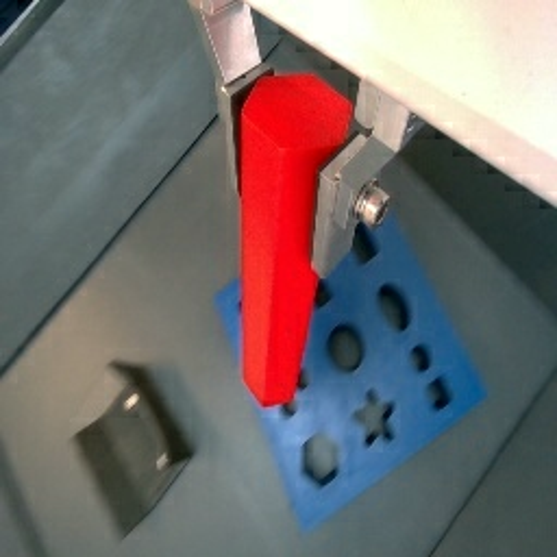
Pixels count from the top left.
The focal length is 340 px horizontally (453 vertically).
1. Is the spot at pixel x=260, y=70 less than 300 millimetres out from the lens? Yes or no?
yes
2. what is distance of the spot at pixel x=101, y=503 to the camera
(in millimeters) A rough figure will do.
about 417 millimetres
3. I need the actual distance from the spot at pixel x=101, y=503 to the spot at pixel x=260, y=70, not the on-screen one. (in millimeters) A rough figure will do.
about 444 millimetres
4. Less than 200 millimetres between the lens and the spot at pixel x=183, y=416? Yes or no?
no
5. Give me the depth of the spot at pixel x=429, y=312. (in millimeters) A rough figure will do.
about 383 millimetres
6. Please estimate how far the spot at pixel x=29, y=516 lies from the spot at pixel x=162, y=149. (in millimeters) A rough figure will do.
about 433 millimetres
